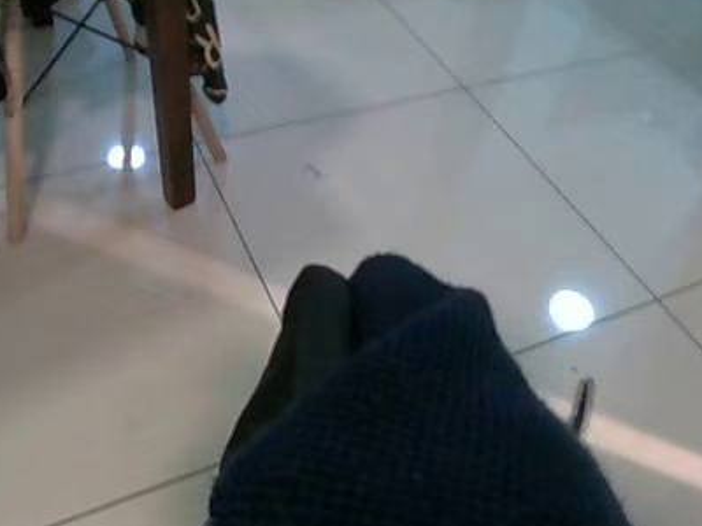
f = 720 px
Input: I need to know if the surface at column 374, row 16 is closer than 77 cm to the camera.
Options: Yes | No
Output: No
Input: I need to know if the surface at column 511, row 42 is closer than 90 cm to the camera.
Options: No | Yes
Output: No
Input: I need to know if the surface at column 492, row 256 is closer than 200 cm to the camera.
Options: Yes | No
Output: Yes
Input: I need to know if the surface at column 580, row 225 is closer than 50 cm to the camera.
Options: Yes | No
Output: No
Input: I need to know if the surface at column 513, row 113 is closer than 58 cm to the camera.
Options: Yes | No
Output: No
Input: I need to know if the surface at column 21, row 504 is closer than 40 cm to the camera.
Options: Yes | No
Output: No
